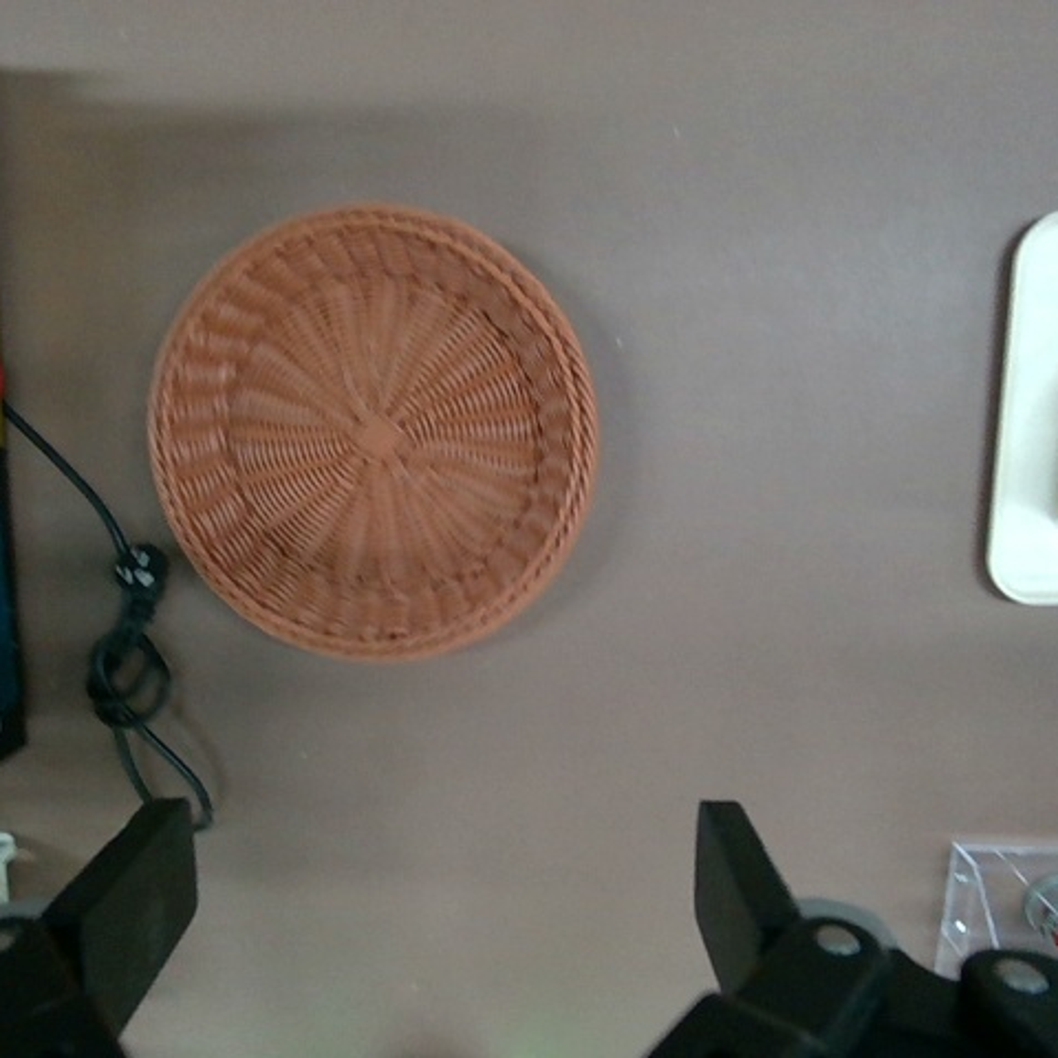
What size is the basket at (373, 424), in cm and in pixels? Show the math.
Physical span ≈ 28.9 cm
Edges: (373, 206), (373, 657)
Apparent span = 657 - 206 = 451 px
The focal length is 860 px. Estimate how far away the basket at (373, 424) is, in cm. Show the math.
Distance = focal length × physical span / apparent span = 860 × 28.9 / 451 = 55.1 cm
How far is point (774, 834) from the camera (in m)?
0.648
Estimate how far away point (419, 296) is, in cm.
57.2
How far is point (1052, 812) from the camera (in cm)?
63.7
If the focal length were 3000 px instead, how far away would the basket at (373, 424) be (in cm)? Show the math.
Distance = focal length × physical span / apparent span = 3000 × 28.9 / 451 = 192.2 cm
